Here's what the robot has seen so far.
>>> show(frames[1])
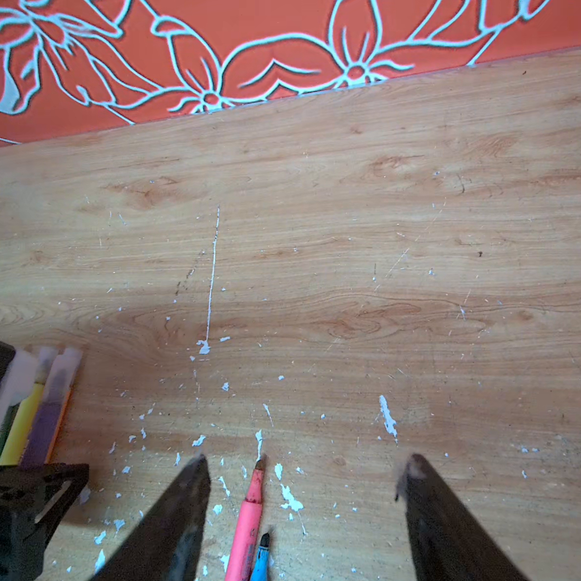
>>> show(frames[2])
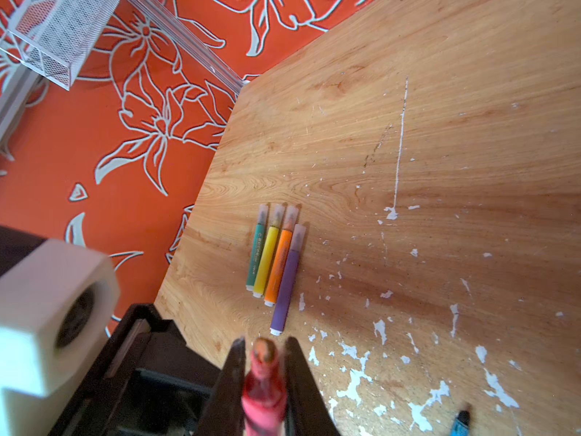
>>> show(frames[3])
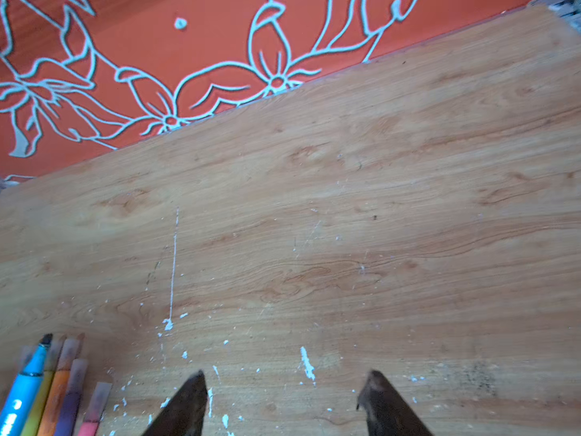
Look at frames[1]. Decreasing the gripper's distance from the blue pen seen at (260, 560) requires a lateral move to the left.
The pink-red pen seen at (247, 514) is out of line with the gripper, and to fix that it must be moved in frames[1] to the right.
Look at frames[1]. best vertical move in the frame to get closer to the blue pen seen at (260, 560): down
